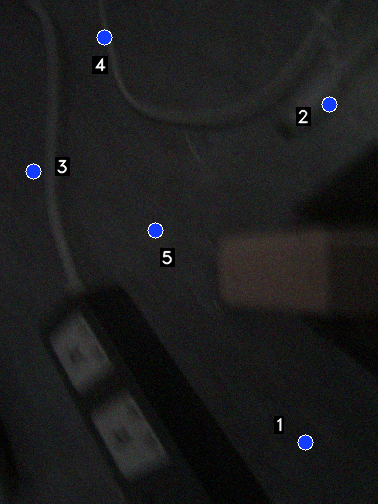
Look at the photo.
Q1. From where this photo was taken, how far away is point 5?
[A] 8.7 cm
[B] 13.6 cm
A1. B

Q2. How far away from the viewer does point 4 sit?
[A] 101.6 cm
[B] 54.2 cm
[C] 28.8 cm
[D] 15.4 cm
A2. D

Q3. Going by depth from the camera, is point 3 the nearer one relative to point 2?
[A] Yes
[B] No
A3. B

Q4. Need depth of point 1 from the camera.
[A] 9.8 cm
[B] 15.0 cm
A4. A

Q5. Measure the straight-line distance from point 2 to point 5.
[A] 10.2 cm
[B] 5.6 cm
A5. A

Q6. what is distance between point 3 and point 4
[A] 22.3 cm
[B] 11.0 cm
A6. B

